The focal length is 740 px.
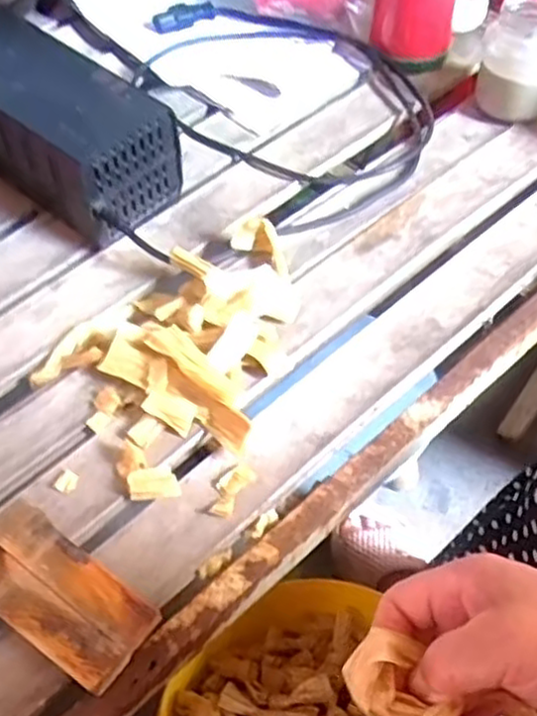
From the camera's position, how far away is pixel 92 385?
1.860ft

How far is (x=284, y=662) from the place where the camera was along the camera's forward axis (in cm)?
60.9

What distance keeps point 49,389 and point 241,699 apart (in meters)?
0.290

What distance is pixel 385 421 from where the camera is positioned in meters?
0.556

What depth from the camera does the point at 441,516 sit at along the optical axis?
93.9 cm

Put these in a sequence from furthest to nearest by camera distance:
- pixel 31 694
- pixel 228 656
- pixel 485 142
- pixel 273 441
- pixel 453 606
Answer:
pixel 485 142 > pixel 228 656 > pixel 273 441 > pixel 31 694 > pixel 453 606

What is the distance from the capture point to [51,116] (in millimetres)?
628

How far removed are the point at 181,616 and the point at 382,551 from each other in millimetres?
409

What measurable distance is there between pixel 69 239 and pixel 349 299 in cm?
24.9

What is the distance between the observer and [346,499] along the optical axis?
1.684ft

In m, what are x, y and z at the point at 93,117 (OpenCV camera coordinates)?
(-0.137, -0.183, 0.632)

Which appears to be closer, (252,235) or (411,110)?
(252,235)

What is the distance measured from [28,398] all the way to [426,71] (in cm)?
51.9

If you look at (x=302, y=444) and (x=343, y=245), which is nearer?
(x=302, y=444)

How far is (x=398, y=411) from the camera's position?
0.561 metres

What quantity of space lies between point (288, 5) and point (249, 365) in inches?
17.00

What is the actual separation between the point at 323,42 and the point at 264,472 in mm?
505

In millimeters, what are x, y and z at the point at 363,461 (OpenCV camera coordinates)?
(69, 77, 530)

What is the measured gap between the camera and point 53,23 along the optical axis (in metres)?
0.867

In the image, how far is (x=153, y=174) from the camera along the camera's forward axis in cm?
66.8

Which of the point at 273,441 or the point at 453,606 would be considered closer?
the point at 453,606

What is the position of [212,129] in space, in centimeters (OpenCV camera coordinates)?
(-5.3, -21.2, 76.7)

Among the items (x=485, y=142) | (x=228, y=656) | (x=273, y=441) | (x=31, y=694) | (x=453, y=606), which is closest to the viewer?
(x=453, y=606)
